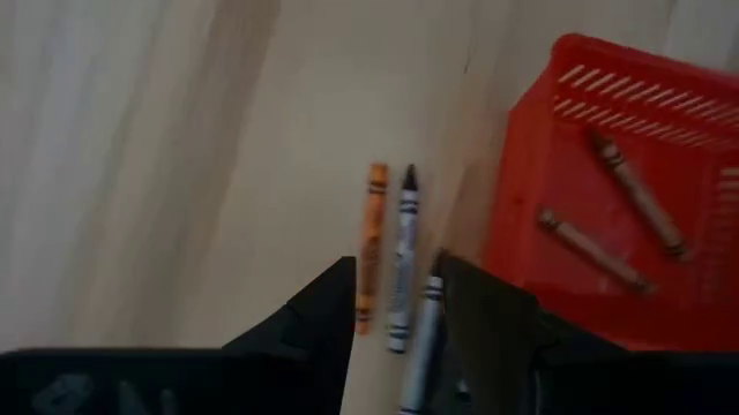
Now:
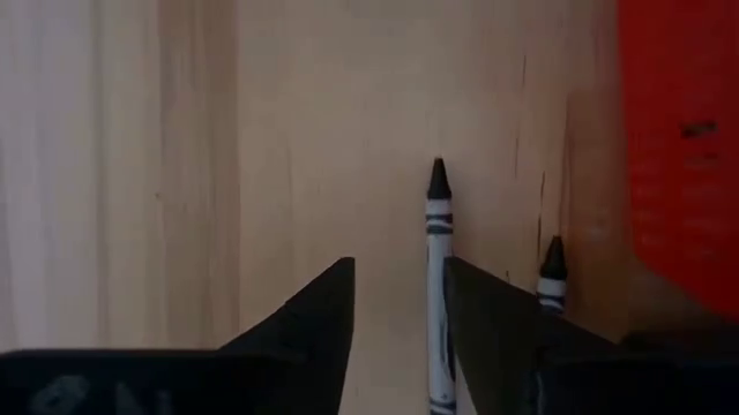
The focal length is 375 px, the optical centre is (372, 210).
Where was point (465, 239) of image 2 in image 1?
[382, 233]
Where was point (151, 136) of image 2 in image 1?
[180, 92]
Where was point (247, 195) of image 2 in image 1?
[241, 158]
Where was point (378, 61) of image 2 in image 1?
[360, 99]
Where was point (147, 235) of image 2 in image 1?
[151, 163]
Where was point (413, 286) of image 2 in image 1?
[339, 255]
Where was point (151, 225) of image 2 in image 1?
[158, 157]
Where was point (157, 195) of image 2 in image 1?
[170, 136]
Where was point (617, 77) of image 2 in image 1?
[499, 161]
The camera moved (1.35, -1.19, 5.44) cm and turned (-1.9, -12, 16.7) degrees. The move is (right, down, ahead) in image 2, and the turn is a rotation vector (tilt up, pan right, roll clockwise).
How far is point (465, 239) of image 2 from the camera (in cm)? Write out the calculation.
Match in image 1: (382, 233)
Lens distortion: small
With the camera's turn undone = (382, 233) rotated by (1.9, 12, -16.7) degrees = (466, 206)
Disparity in y = 206 - 239 = -33 px
Pixels from centre = 206 - 210 = -4 px
Depth = (focal length · move down - pixels from centre · move ahead) / disparity = (375 · (-1.19) - (-4) · 5.44) / (-33) = (-446.25 - (-21.76)) / (-33) = -424.49 / (-33) = 12.9 cm
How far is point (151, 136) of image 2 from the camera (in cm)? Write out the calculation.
Match in image 1: (180, 92)
Lens distortion: small
With the camera's turn undone = (180, 92) rotated by (1.9, 12, -16.7) degrees = (244, 134)
Disparity in x = 244 - 151 = 93 px
Pixels from centre = 244 - 372 = -128 px
Depth = (focal length · move right - pixels from centre · move ahead) / disparity = (375 · 1.35 - (-128) · 5.44) / 93 = (506.25 - (-696.32)) / 93 = 1202.57 / 93 = 12.9 cm
